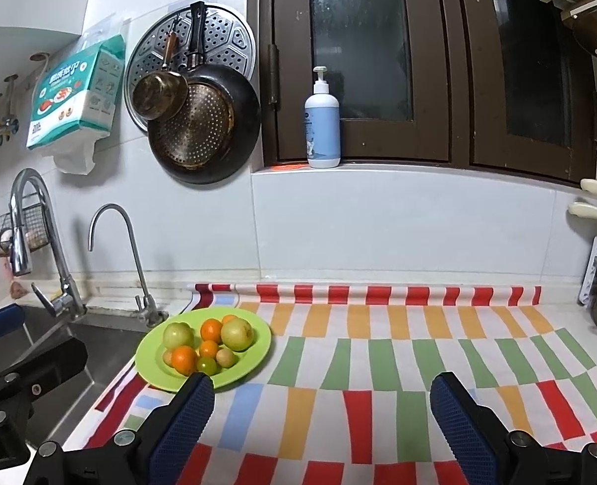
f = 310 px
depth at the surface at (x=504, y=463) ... 0.049 meters.
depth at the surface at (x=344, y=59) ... 0.520 meters.
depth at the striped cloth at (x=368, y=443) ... 0.263 meters.
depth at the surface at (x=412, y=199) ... 0.504 meters.
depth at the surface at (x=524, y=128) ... 0.474 meters.
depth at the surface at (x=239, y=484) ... 0.224 meters.
